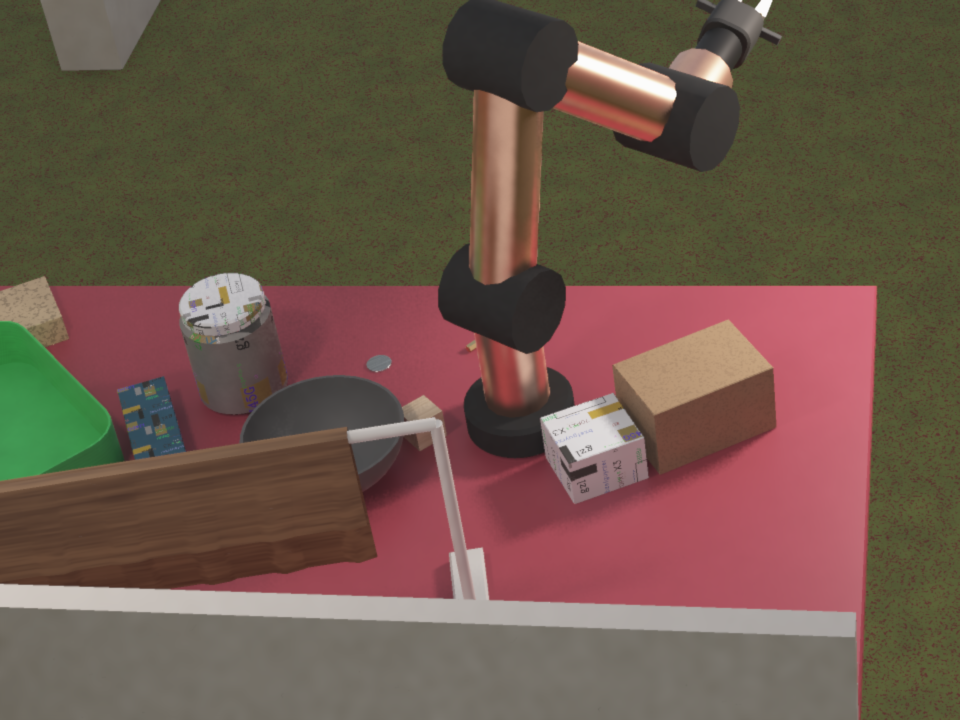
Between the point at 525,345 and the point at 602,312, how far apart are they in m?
0.250

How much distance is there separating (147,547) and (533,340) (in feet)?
1.313

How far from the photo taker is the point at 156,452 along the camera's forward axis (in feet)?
6.360

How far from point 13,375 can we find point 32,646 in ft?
2.614

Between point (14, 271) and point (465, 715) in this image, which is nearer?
point (465, 715)

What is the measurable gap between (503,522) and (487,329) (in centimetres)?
17.5

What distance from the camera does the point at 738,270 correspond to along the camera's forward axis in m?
3.336

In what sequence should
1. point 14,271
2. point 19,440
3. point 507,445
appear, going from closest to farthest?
point 507,445 < point 19,440 < point 14,271

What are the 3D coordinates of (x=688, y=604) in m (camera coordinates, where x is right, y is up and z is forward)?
(0.176, -0.207, 1.749)

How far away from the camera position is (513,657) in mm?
1283

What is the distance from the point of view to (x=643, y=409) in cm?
185.2

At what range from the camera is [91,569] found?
1702mm

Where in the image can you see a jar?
(232,343)

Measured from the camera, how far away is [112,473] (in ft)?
5.304

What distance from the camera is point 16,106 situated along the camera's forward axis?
4038 mm

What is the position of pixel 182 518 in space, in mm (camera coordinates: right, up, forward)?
(-237, -126, 1647)

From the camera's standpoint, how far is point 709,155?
184.2 cm

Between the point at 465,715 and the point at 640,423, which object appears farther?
the point at 640,423
